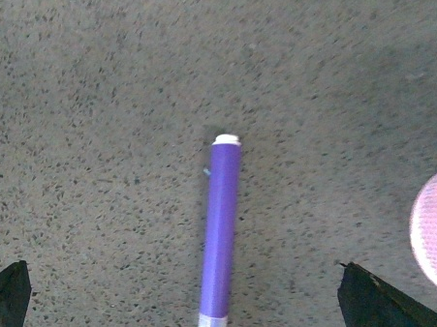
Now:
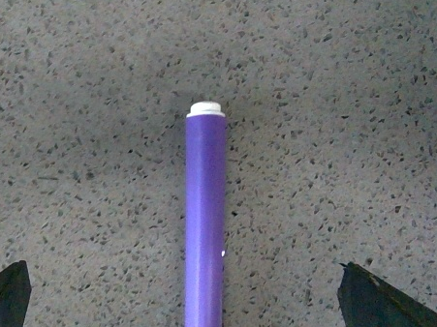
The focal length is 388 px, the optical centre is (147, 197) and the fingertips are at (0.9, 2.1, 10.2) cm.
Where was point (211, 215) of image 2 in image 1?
[227, 219]
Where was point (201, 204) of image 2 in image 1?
[220, 210]
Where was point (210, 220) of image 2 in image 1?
[226, 222]
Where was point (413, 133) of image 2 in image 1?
[371, 170]
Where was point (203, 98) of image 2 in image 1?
[225, 131]
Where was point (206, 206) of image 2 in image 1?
[224, 212]
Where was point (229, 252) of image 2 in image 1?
[235, 248]
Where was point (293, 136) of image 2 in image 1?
[286, 165]
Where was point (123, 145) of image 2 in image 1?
[163, 161]
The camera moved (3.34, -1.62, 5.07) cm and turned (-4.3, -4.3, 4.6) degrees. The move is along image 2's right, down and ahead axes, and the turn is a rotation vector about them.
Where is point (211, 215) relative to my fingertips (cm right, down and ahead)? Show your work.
Same point in image 1: (227, 219)
Lens distortion: small
Corrected for the turn = (227, 219) rotated by (4.3, 4.3, -4.6) degrees = (258, 182)
Shift in x = 258 - 211 = 47 px
Pixels from centre = 258 - 147 = 111 px
Depth = (focal length * move right - pixels from centre * move ahead) / shift = (388 * 3.34 - 111 * 5.07) / 47 = (1295.92 - 562.77) / 47 = 733.15 / 47 = 15.6 cm
Right of the camera = (x - centre x) * depth / focal length = (211 - 147) * 15.6 / 388 = 2.6 cm
Down from the camera = (y - centre y) * depth / focal length = (215 - 197) * 15.6 / 388 = 0.7 cm
From the fingertips = (right, down, depth) - fingertips = (2.6, 0.7, 15.6) - (0.9, 2.1, 10.2) = (1.7, -1.4, 5.4) cm
Between the fingers? no
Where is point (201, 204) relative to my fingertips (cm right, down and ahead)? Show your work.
Same point in image 1: (220, 210)
Lens distortion: small
Corrected for the turn = (220, 210) rotated by (4.3, 4.3, -4.6) degrees = (250, 174)
Shift in x = 250 - 201 = 49 px
Pixels from centre = 250 - 147 = 103 px
Depth = (focal length * move right - pixels from centre * move ahead) / shift = (388 * 3.34 - 103 * 5.07) / 49 = (1295.92 - 522.21) / 49 = 773.71 / 49 = 15.8 cm
Right of the camera = (x - centre x) * depth / focal length = (201 - 147) * 15.8 / 388 = 2.2 cm
Down from the camera = (y - centre y) * depth / focal length = (204 - 197) * 15.8 / 388 = 0.3 cm
From the fingertips = (right, down, depth) - fingertips = (2.2, 0.3, 15.8) - (0.9, 2.1, 10.2) = (1.3, -1.8, 5.6) cm
Between the fingers? no
